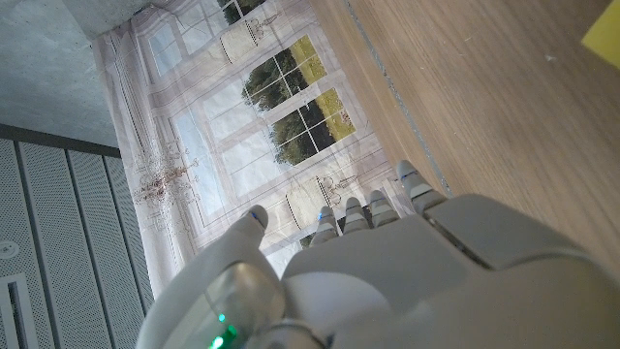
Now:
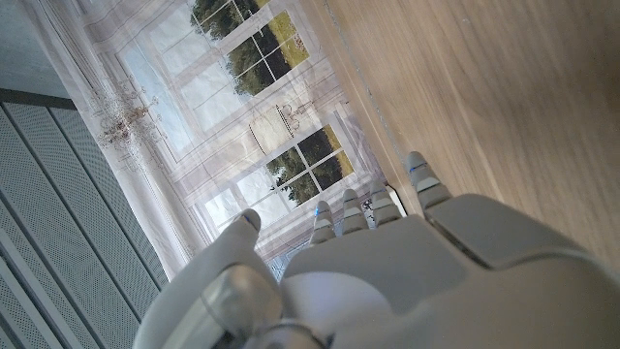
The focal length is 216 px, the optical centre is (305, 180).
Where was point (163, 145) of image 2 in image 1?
[194, 207]
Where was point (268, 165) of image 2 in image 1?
[302, 241]
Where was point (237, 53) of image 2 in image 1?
[282, 124]
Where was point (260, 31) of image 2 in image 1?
[306, 105]
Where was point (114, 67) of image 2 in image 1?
[165, 129]
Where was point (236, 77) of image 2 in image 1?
[278, 146]
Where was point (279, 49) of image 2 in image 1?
[324, 123]
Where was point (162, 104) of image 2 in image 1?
[201, 166]
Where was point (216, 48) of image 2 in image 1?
[262, 118]
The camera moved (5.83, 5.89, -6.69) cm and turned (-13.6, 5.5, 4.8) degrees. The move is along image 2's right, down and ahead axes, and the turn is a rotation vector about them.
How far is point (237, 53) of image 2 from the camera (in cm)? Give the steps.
In image 1: (282, 124)
Lens distortion: small, but non-square pixels can throw off triangulation
Estimated depth ~ 67.9 cm
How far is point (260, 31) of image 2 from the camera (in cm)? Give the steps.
In image 1: (306, 105)
Lens distortion: small, but non-square pixels can throw off triangulation
Estimated depth ~ 66.5 cm
